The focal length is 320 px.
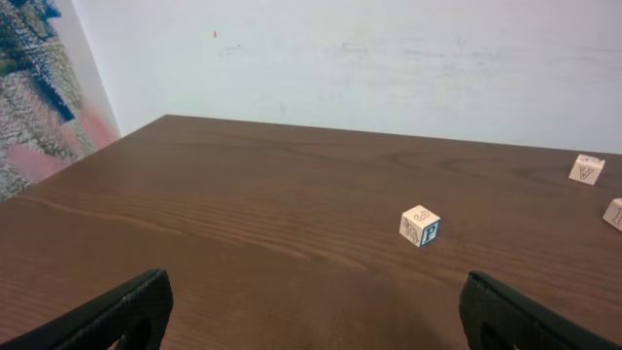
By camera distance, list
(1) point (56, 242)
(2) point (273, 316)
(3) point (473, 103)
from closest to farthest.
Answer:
(2) point (273, 316) < (1) point (56, 242) < (3) point (473, 103)

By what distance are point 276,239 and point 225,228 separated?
67 mm

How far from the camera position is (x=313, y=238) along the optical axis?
36.8 cm

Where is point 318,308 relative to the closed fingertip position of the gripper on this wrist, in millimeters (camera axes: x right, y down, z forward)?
(5, 88, 192)

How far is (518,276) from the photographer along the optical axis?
0.31 metres

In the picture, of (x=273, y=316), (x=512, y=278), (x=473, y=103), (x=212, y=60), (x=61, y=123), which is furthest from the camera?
(x=61, y=123)

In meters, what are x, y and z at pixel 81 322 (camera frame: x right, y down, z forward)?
(-0.046, 0.029, 0.062)

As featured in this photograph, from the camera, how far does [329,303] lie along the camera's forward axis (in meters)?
0.29

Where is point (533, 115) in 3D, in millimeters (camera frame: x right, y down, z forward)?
(386, -106, 549)

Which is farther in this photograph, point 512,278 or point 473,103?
point 473,103

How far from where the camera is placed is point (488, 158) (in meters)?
0.52

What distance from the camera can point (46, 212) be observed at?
426 mm

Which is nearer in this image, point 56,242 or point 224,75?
point 56,242

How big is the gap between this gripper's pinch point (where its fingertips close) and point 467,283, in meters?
0.05

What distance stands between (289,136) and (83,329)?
0.57m

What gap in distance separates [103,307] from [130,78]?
2.782ft

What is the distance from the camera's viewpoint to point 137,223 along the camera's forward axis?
1.318 ft

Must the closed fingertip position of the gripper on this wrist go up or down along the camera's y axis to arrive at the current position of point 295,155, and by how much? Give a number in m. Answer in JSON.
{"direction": "up", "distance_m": 0.069}

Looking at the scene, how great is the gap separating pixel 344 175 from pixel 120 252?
0.31 meters

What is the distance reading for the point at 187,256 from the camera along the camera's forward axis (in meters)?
0.35

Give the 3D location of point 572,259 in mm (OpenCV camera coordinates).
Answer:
(274, 88, 329)

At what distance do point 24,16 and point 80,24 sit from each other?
0.11 metres

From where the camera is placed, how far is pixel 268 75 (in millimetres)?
659

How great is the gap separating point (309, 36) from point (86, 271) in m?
0.51

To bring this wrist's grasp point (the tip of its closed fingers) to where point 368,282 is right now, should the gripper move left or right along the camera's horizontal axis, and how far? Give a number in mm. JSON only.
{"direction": "right", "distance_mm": 56}

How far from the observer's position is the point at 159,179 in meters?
0.49

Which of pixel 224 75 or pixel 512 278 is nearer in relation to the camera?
pixel 512 278
